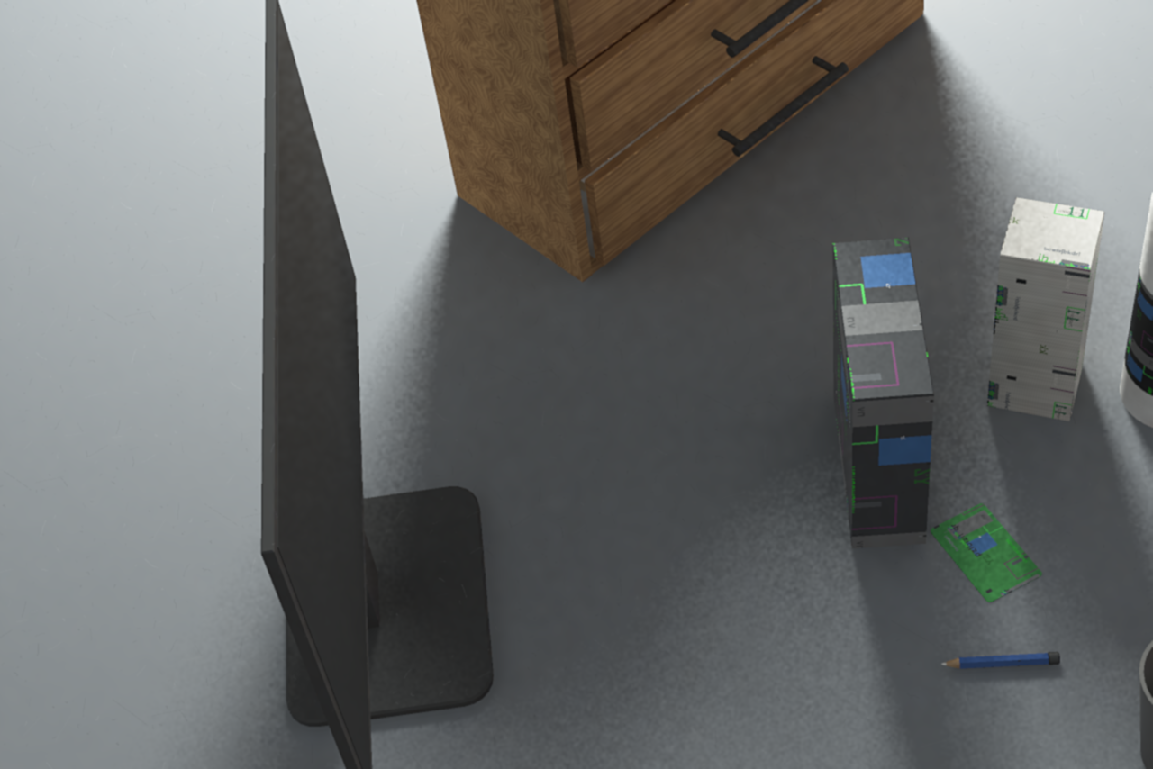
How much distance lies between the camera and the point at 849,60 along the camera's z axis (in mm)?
2005

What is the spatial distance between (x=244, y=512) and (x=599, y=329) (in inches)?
14.48

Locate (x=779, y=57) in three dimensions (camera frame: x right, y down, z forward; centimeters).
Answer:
(19.5, -31.5, 190.8)

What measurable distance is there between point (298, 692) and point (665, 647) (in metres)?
0.301

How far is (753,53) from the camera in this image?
1890mm

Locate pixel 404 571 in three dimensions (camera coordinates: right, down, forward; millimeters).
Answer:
(-146, 159, 1686)

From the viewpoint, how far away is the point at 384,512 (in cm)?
172.8

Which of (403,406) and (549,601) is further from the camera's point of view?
(403,406)

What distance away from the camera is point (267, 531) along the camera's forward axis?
117.5 centimetres

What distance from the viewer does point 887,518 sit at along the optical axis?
5.353 ft

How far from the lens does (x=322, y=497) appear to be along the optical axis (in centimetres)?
137.7

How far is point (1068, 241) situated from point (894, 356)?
18.8 cm

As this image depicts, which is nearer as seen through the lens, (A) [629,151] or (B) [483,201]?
(A) [629,151]

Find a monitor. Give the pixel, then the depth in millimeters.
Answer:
[325, 476], 1403 millimeters

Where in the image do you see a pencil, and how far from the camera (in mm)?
(1004,660), 1572 mm

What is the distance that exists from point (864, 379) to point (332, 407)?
0.406 metres

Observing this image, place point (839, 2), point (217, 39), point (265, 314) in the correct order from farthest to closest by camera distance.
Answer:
point (217, 39) > point (839, 2) > point (265, 314)

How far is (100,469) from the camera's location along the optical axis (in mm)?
1805

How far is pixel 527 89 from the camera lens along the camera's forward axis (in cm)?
173.8
